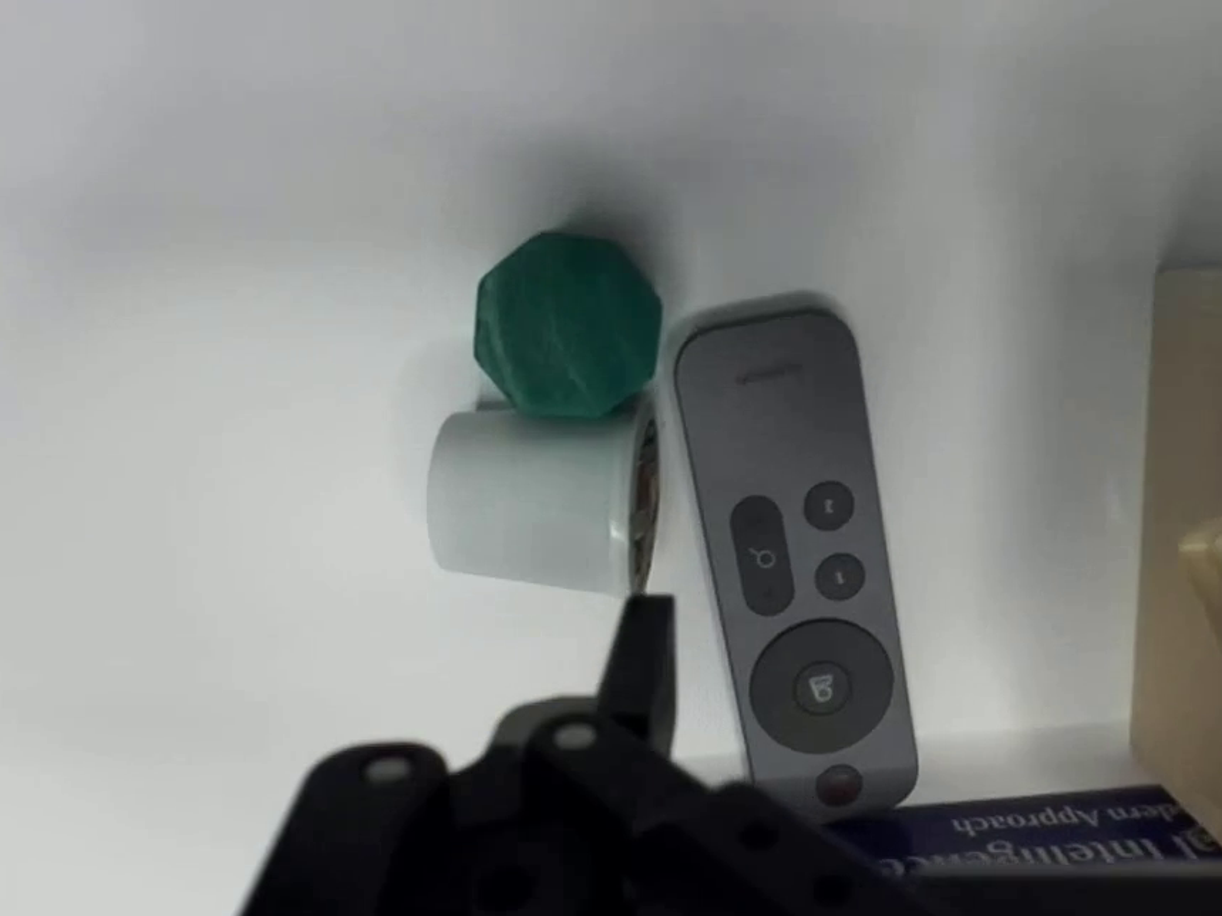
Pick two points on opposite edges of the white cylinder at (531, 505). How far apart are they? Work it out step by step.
Physical size ≈ 3.7 cm
Edges: (524, 582), (540, 419)
Size in pixels = √((540 - 524)² + (582 - 419)²) = 164 px
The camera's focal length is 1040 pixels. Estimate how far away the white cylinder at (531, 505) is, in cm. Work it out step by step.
Depth = focal length · physical size / size in pixels = 1040 · 3.7 / 164 = 23.5 cm
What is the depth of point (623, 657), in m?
0.134
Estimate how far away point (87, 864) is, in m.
0.278
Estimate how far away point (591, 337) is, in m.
0.223
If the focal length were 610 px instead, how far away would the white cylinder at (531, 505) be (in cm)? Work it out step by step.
Depth = focal length · physical size / size in pixels = 610 · 3.7 / 164 = 13.8 cm
